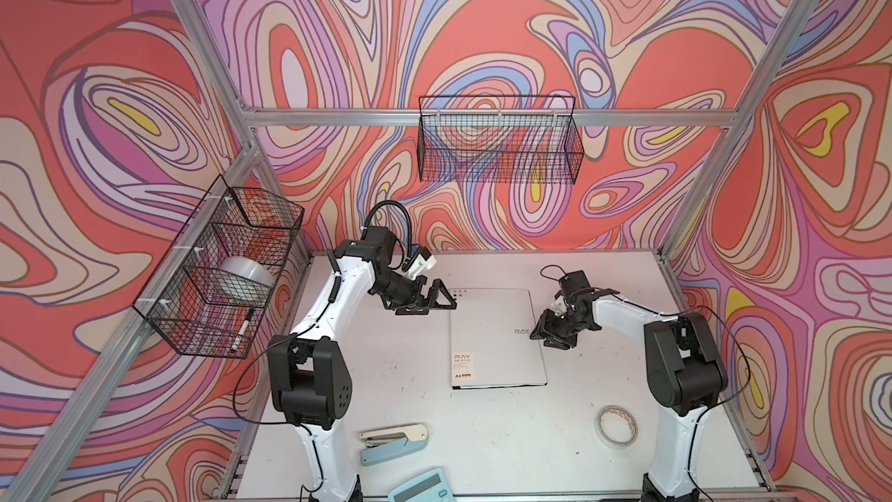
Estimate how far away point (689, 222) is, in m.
1.163
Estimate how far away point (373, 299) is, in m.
0.716
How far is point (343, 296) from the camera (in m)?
0.574
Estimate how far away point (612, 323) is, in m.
0.709
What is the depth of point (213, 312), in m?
0.768
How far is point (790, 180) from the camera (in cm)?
78.7
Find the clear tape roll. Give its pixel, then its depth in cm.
(601, 436), 84.6 cm
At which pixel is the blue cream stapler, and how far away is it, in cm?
(389, 444), 81.9 cm
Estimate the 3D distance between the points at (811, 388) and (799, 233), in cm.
30.8
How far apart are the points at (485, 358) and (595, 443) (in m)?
0.320
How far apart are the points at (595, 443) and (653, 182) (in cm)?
74.8
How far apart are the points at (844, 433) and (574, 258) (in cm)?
74.8
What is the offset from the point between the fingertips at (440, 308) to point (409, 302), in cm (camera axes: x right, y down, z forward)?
-5.7, -1.8, -8.6
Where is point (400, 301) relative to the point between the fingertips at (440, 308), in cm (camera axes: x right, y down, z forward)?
-7.7, -2.0, -8.2
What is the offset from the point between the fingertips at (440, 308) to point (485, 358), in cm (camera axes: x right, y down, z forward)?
10.6, 13.3, 11.3
